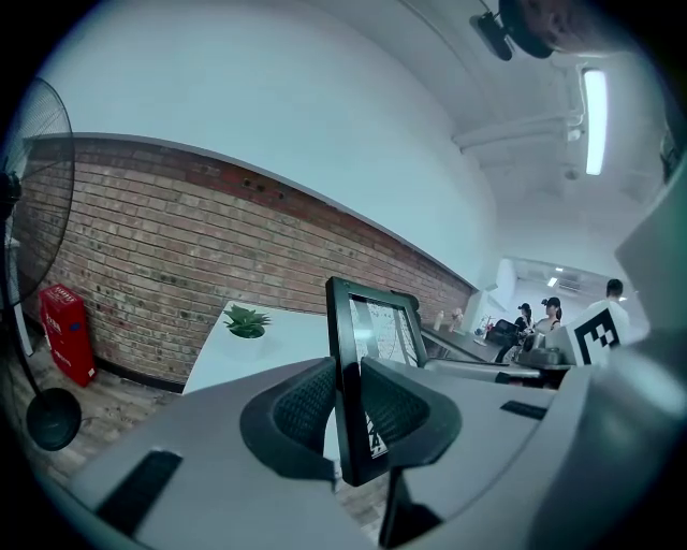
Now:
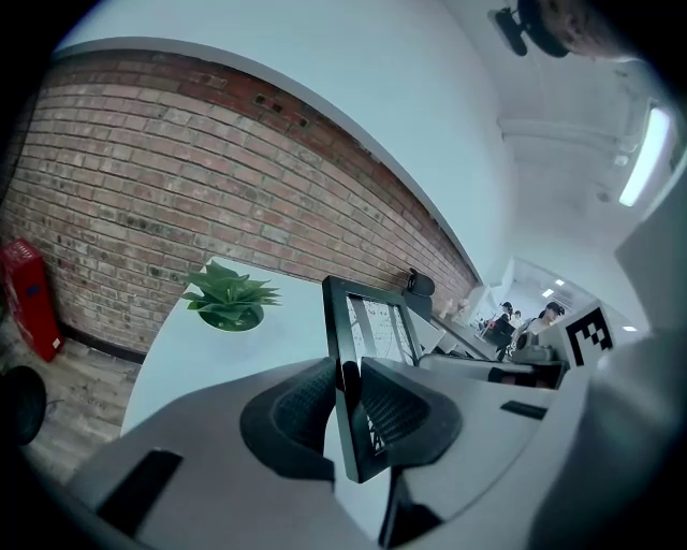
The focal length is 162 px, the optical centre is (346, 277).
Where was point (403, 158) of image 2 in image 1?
[360, 207]
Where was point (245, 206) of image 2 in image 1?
[249, 263]
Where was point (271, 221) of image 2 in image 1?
[269, 271]
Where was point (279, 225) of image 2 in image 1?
[275, 273]
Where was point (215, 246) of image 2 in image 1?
[230, 293]
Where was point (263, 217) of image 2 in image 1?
[263, 269]
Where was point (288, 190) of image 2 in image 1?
[278, 248]
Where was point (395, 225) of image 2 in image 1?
[369, 257]
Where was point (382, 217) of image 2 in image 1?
[356, 253]
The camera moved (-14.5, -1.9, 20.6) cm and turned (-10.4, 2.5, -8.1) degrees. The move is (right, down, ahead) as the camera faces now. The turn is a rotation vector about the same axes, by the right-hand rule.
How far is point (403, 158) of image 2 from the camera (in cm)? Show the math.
In image 1: (360, 207)
Lens distortion: too large to triangulate
Depth ≈ 62.0 cm
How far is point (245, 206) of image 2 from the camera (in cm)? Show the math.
In image 1: (249, 263)
Lens distortion: too large to triangulate
Depth ≈ 53.7 cm
